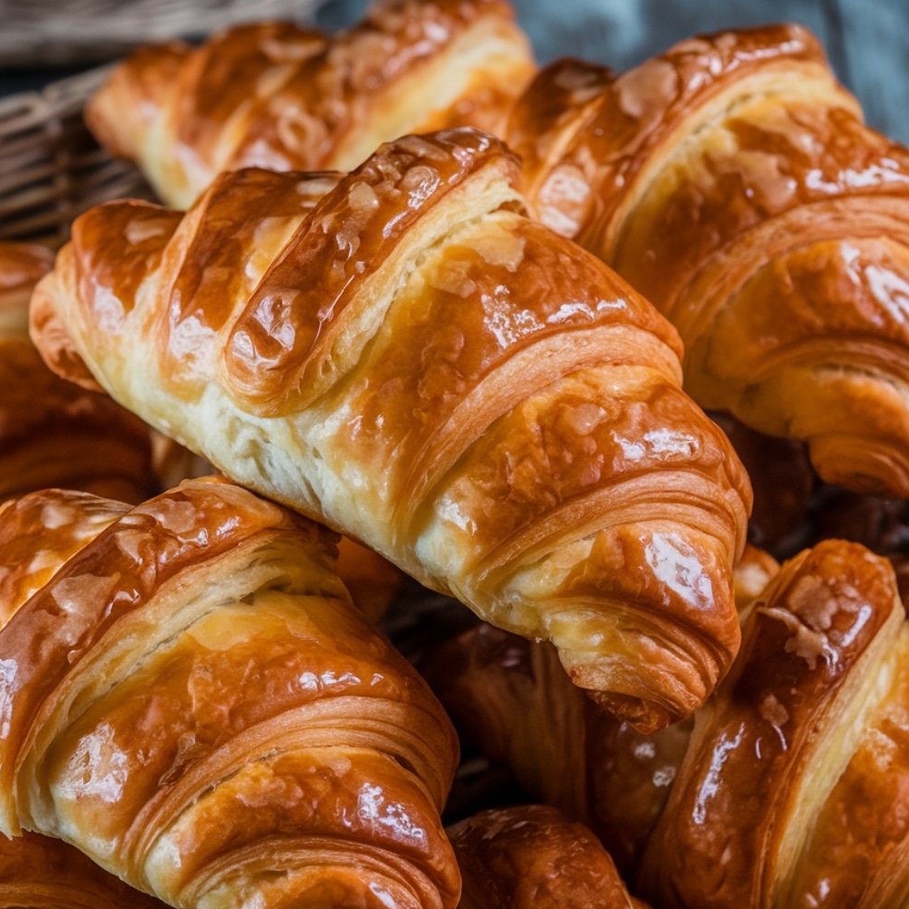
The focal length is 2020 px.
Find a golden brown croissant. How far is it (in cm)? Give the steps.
Pixel: (431, 397)
Endpoints: (103, 206), (727, 578)
Size in the image = √((727 - 103)² + (578 - 206)²) = 726 px
Actual size ≈ 12.5 cm
Distance from the camera = focal length × actual size / size in the image = 2020 × 12.5 / 726 = 34.8 cm
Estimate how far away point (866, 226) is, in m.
0.396
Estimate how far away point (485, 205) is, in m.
0.364
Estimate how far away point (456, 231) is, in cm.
36.0
